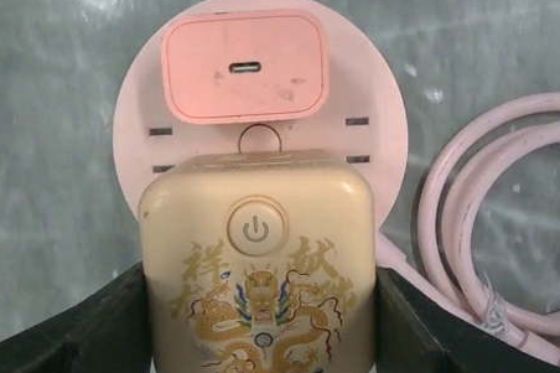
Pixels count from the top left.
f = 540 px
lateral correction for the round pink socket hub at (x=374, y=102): Right by 1.3 in
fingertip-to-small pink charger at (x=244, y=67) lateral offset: Left by 0.2 in
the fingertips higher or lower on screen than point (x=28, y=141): Lower
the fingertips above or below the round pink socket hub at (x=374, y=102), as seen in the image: Below
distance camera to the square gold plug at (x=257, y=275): 4.9 in
